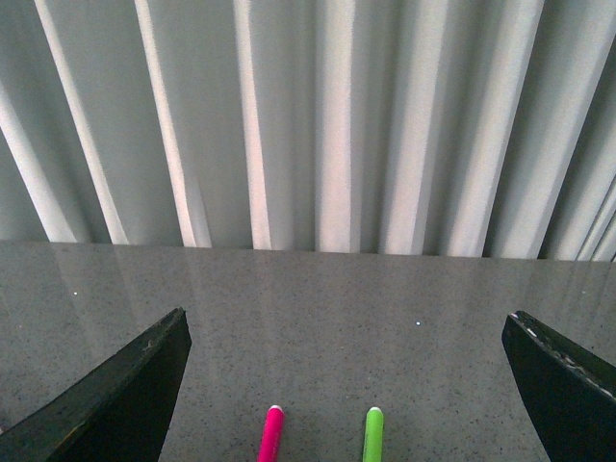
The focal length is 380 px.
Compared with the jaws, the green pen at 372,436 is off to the right.
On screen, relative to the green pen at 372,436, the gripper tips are higher.
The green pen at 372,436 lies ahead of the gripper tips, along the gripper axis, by 0.134 meters.
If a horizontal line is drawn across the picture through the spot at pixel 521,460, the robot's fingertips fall above it.
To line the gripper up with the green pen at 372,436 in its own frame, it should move 0.051 meters to the right and 0.264 meters down.
